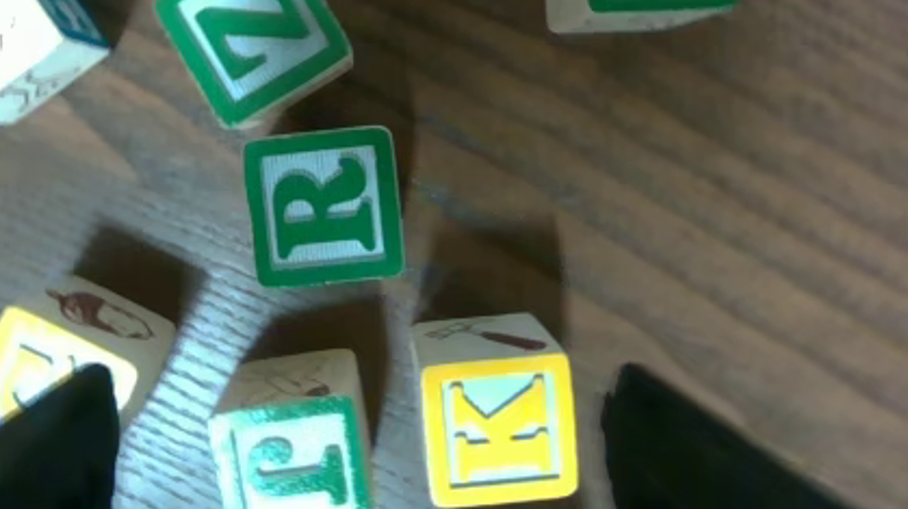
Prompt: Which side of the small cube at pixel (488, 360), right or left in the image, would need padding to protect it from a sideways knock against the green block at pixel (319, 176)?
Response: Left

Prompt: If the green block at pixel (319, 176) were knocked directly away from the small cube at pixel (488, 360), would it slide toward the left or right edge of the picture?
Response: Left

